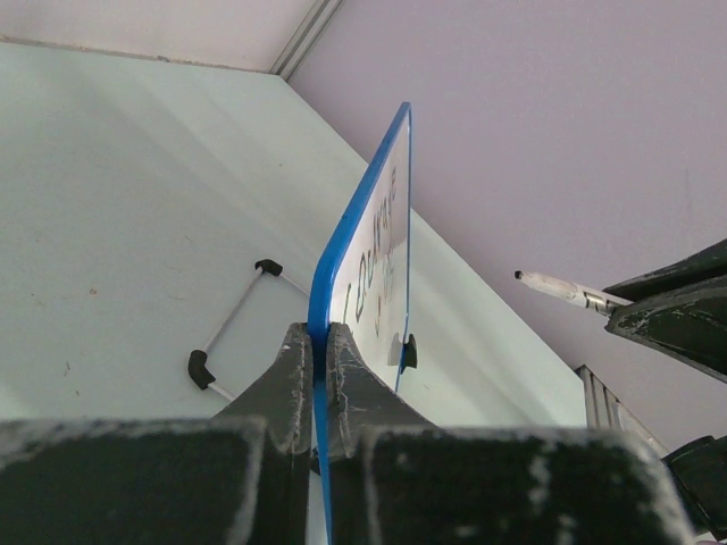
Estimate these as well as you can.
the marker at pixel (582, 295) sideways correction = 0.126 m right
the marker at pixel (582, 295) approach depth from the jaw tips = 0.063 m
